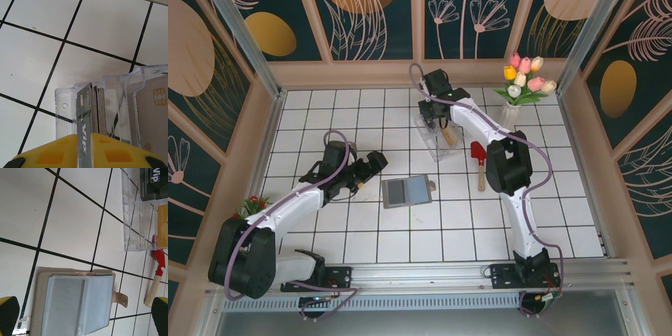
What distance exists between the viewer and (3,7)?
0.229 meters

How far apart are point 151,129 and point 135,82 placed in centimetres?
3.4

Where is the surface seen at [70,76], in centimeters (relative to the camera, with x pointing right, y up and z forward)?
(-1.8, 1.0, 20.3)

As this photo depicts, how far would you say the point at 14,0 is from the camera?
0.231 m

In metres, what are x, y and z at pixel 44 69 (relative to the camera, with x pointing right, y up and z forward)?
(-0.054, 0.020, 0.206)

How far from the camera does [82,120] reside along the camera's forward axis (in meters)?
0.135

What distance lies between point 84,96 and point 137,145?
0.054 meters

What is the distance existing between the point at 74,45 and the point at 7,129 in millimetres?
142

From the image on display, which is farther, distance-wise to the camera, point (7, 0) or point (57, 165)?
point (7, 0)

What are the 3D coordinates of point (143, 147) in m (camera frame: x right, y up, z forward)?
(0.041, -0.044, 0.105)

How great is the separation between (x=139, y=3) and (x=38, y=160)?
0.241 m

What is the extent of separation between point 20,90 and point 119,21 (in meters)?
0.167

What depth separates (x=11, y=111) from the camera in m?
0.195

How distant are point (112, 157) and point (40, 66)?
0.546ft

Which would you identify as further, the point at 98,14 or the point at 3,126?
the point at 98,14

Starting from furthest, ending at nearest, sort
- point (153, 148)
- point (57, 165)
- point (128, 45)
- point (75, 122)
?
1. point (128, 45)
2. point (75, 122)
3. point (153, 148)
4. point (57, 165)

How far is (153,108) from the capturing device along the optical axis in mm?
100

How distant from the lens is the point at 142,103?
108 mm

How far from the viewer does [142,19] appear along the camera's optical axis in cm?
21.8

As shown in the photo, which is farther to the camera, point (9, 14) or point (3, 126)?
point (9, 14)

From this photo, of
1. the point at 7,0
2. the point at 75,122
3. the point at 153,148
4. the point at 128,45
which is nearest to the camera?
the point at 153,148

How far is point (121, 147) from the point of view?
71 mm

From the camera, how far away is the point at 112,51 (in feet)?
0.686
